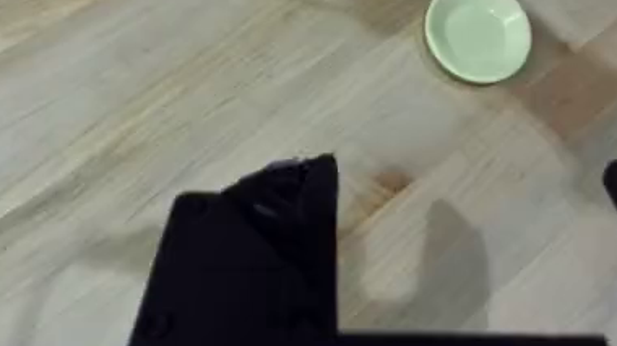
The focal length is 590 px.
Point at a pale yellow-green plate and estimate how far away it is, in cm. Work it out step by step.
Pixel: (476, 23)
Edges: (426, 32), (530, 32)
Apparent size = 530 - 426 = 104 px
True size ≈ 7.8 cm
Distance from the camera = focal length × true size / apparent size = 590 × 7.8 / 104 = 44.2 cm
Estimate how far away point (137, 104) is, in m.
0.38
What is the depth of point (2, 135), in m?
0.37
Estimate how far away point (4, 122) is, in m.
0.37
